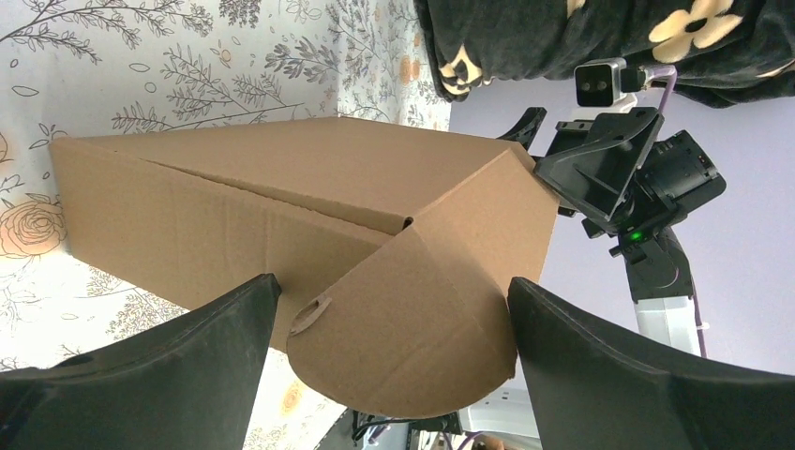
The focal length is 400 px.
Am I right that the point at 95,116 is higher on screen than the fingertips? Yep.
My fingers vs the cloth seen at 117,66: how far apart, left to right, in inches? About 5.7 in to the left.
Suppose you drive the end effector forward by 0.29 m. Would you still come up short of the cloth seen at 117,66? nope
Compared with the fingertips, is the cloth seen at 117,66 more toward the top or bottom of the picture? The cloth seen at 117,66 is nearer the top of the picture than the fingertips.
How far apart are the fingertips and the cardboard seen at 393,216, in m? About 0.031 m.
